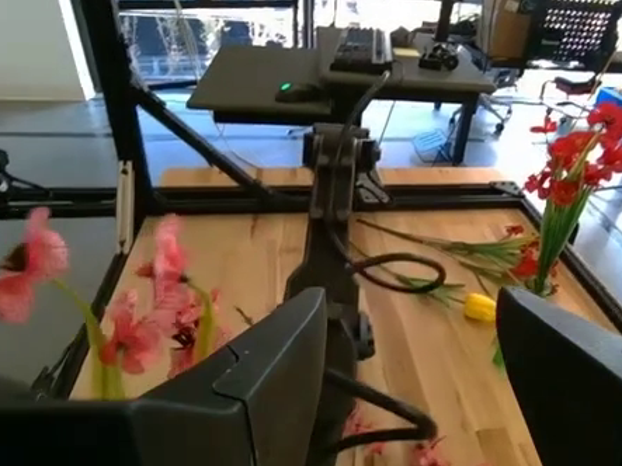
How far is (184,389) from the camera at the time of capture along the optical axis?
0.214 feet

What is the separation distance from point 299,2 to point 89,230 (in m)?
2.936

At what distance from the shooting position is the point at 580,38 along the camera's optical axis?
2184 mm

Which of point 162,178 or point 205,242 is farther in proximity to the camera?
point 162,178

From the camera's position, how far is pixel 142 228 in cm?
82.8

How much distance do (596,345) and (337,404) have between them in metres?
0.247

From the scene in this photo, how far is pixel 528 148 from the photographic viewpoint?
3.070 metres

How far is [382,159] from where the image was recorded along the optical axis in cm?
285.4

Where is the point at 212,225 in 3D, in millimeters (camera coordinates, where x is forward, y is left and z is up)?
(840, 169, 14)

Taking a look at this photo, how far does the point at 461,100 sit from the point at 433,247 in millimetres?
574

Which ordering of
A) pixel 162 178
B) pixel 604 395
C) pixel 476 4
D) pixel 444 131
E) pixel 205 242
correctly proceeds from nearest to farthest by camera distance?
pixel 604 395, pixel 205 242, pixel 162 178, pixel 476 4, pixel 444 131

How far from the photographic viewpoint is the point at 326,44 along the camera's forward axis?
134.0 centimetres

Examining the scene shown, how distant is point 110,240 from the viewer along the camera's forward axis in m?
0.800

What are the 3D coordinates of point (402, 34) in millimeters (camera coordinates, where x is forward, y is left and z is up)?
(1420, -291, 632)

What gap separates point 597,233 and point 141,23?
10.321 feet

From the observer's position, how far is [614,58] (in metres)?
2.340

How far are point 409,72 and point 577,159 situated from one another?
2.764 feet

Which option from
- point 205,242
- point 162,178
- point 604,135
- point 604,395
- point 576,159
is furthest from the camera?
point 162,178

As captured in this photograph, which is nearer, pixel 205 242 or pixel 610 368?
pixel 610 368

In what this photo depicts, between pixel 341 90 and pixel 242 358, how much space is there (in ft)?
3.774

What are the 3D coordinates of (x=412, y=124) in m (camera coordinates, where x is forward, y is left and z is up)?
(3.279, -0.746, 0.799)

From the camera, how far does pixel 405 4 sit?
3332 millimetres

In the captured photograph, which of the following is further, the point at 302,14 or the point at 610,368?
the point at 302,14
